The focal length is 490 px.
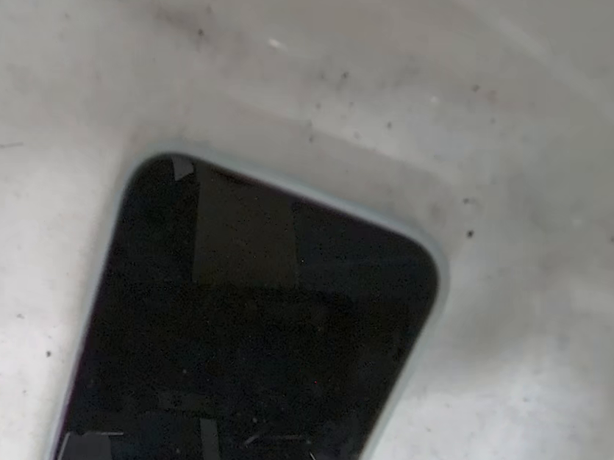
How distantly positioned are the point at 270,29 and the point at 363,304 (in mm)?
57

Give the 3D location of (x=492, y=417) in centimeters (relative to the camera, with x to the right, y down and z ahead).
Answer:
(4.2, 4.3, 12.9)

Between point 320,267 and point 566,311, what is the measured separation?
0.06 m

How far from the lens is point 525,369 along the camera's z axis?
5.02 inches

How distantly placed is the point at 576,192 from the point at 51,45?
4.50 inches

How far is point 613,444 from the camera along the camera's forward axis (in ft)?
0.43

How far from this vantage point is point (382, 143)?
0.12 meters

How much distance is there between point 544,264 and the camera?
0.408ft

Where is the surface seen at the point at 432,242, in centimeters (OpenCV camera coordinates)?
(2.5, 0.3, 11.9)

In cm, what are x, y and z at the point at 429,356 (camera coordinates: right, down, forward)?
(2.7, 2.8, 12.4)

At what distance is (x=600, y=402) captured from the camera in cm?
13.0

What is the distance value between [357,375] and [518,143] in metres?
0.06

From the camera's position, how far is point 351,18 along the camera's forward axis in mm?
112

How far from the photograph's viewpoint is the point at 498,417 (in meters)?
0.13

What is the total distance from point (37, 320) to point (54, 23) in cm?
6.4

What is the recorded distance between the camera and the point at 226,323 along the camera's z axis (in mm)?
115

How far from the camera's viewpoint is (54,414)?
116 millimetres

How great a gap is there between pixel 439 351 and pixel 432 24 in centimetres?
6.5

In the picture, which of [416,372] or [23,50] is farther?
[416,372]
